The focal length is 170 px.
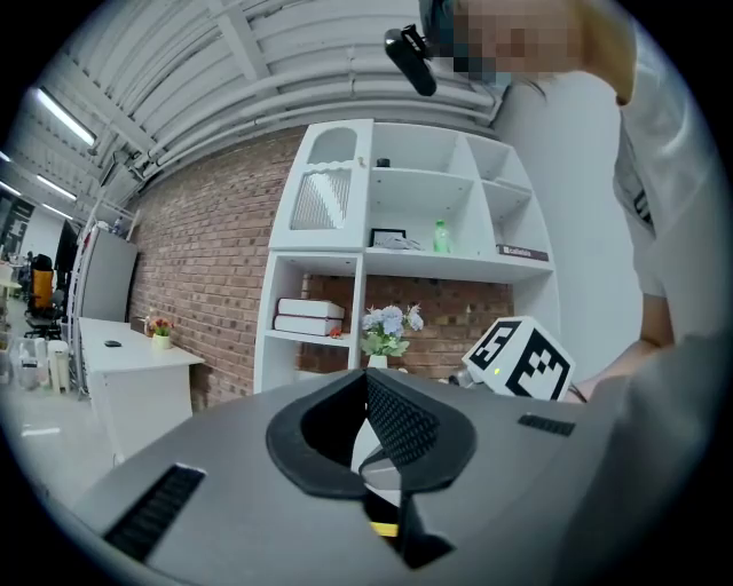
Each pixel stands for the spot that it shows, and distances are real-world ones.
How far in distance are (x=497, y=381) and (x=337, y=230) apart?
1.581 feet

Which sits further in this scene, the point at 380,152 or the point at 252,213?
the point at 252,213

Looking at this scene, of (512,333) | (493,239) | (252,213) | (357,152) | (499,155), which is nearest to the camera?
(512,333)

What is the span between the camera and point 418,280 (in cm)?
76.5

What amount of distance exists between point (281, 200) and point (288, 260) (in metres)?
0.211

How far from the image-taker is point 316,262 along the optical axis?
548 mm

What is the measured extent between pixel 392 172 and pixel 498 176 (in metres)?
0.659

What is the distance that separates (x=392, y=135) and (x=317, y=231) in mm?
622

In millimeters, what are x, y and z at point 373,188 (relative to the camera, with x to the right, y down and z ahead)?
(40, -393, 635)

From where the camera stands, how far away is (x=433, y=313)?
2.408 ft

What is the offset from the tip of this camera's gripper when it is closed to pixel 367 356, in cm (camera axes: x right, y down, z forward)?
(0.5, 25.1, 60.6)

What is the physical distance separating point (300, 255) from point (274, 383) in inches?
16.87

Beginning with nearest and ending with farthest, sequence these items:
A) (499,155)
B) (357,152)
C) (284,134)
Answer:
(357,152)
(499,155)
(284,134)

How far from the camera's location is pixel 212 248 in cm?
89.5

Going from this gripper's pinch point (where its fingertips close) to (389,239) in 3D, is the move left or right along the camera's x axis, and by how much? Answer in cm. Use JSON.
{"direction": "right", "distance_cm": 6.3}

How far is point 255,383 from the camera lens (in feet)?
1.400

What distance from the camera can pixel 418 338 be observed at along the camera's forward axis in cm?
71.8

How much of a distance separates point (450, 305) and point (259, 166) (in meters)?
1.540

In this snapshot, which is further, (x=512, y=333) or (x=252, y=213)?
(x=252, y=213)

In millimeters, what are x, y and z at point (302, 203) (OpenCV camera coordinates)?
(-203, -278, 524)

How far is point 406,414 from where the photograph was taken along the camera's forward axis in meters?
0.063

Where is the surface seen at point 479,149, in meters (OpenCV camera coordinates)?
(0.562, -0.670, 0.614)

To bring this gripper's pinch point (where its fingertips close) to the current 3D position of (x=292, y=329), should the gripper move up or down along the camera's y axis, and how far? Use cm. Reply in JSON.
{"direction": "down", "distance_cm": 7.6}

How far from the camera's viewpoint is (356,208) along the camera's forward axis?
0.489m

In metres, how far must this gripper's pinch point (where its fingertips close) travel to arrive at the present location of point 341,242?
0.409

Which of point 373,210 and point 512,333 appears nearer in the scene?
point 512,333

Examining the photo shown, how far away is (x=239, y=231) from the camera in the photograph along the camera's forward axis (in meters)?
0.898
